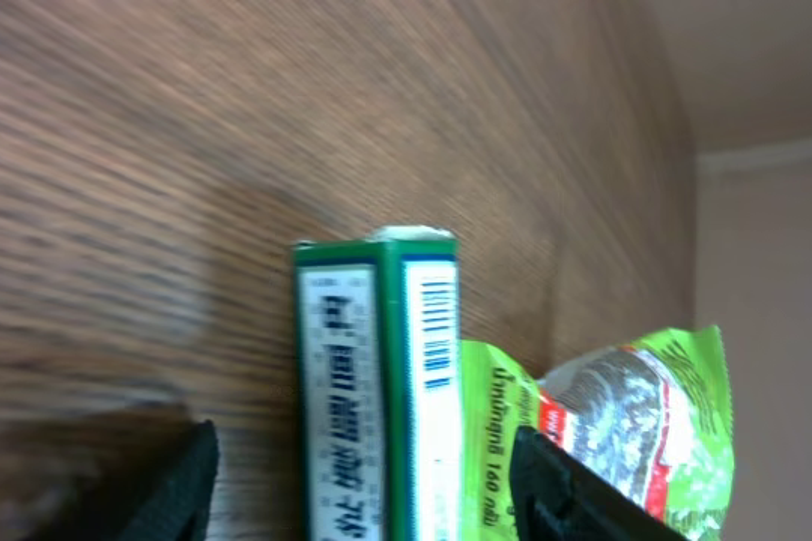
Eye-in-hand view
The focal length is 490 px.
**Question:** am I lined up on the box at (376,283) to within 4.3 centimeters
Write 1 for yes and 0 for no.
**Answer:** 1

**Question:** am I lined up on the green snack packet at (630,406) to within 4 centimeters
Write 1 for yes and 0 for no.
**Answer:** 0

**Question:** From where this photo was taken, how far away is the box, in centimetres?
**Answer:** approx. 9.7 centimeters

